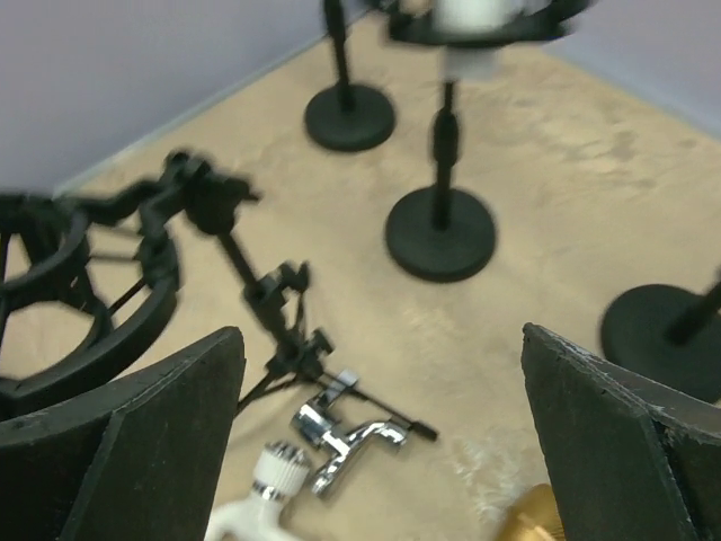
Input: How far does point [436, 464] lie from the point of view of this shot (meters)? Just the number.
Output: 0.37
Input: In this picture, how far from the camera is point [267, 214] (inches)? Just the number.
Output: 20
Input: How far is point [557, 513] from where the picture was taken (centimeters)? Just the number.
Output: 30
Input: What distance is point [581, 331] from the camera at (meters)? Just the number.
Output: 0.41
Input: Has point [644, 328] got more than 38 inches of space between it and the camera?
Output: nope
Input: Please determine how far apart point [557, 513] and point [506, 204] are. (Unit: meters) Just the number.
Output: 0.30
